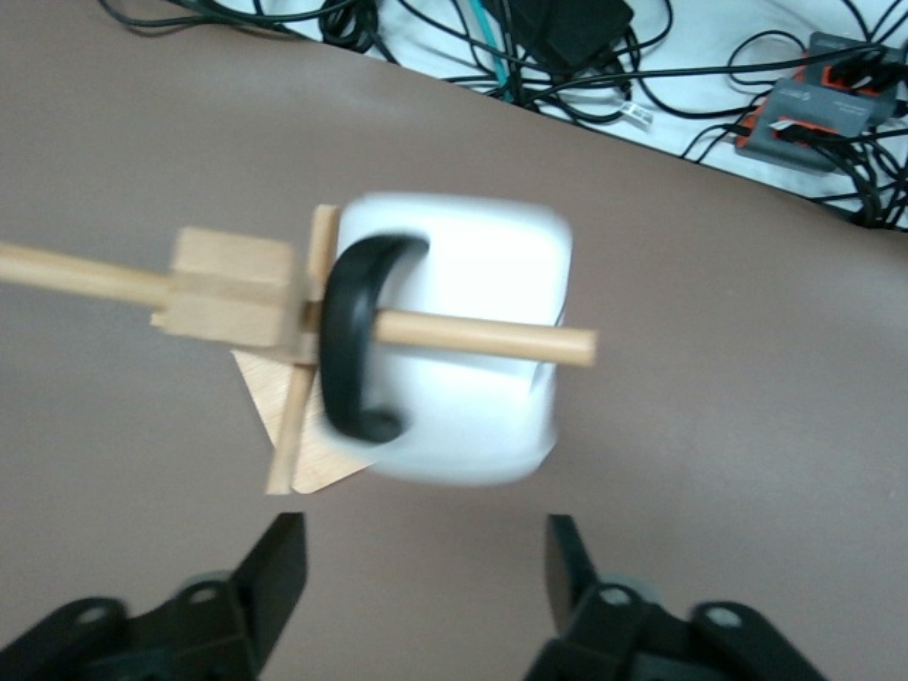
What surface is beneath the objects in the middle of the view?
They are above a plain brownish-grey surface.
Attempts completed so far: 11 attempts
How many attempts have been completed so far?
So far, 11 attempts have been completed.
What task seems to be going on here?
Hanging something on a wooden peg rack
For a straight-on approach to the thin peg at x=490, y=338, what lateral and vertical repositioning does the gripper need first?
right: 19 millimetres, up: 66 millimetres
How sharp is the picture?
Somewhat blurry, especially around the middle
